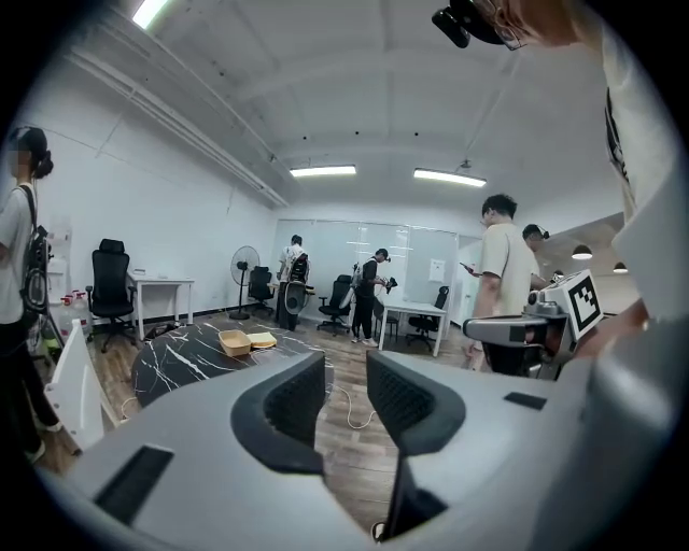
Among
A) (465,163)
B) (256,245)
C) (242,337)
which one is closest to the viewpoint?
(242,337)

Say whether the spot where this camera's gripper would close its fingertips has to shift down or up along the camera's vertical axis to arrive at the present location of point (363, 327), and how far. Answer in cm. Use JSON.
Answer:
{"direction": "down", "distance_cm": 81.0}

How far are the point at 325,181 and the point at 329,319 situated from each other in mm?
3282

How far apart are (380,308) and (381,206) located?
7.257 feet

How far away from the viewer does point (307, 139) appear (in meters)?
2.598

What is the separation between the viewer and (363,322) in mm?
2552

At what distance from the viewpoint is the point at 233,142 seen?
209.6 cm

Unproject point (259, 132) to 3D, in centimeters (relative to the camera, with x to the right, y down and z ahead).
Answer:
(-165.5, -279.7, 235.9)

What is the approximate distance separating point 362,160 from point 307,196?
1.560m

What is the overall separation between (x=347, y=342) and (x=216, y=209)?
3.285 meters

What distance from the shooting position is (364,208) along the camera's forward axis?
3.464 metres

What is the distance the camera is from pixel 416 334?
2986 mm

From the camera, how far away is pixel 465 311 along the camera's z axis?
3.551 metres

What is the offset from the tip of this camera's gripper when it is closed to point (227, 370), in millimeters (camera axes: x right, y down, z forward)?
(-399, 269, 319)

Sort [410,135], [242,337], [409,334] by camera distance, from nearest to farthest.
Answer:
[242,337]
[410,135]
[409,334]

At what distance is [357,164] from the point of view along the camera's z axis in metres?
3.121

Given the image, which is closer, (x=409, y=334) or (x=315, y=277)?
(x=409, y=334)

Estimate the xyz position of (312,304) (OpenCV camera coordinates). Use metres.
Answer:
(-0.701, 0.644, 3.521)

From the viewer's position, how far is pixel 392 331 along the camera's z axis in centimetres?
309.0

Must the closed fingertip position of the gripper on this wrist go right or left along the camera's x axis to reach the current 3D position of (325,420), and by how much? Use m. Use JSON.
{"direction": "left", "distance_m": 0.145}

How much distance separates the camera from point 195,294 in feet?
7.139

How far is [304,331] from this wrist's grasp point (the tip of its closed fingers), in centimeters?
286.0

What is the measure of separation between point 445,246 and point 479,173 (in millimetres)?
1766

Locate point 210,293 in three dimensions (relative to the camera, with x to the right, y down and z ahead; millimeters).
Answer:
(-2458, 336, 2479)

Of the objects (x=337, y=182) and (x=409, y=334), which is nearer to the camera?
(x=409, y=334)

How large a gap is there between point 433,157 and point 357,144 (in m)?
1.466

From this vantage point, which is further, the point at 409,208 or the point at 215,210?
the point at 409,208
